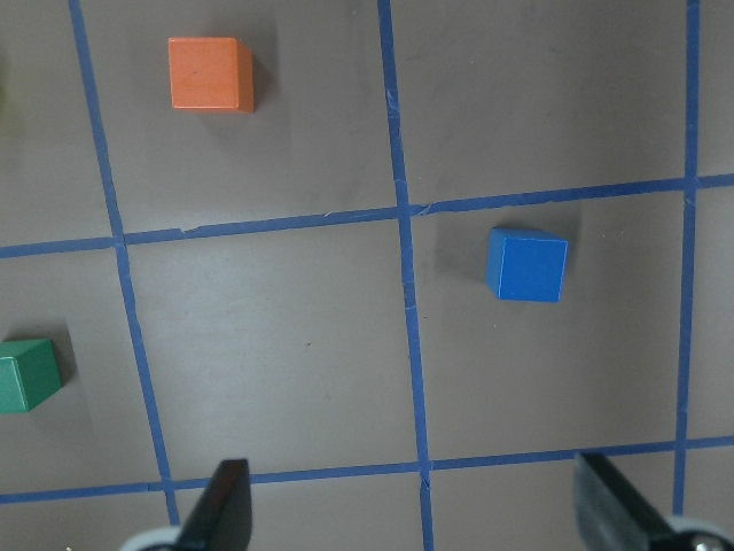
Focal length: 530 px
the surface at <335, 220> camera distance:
0.449 m
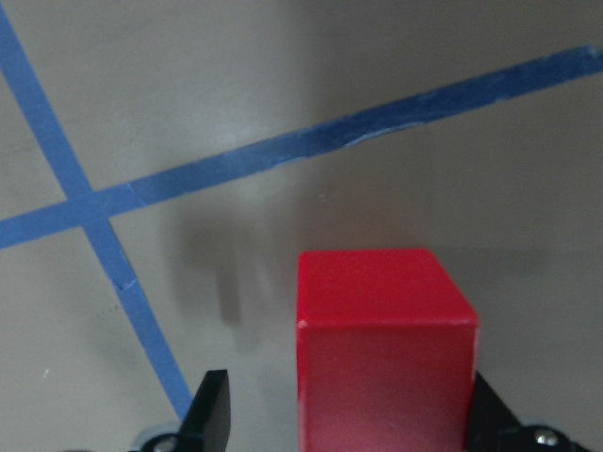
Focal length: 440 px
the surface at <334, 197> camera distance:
0.154 m
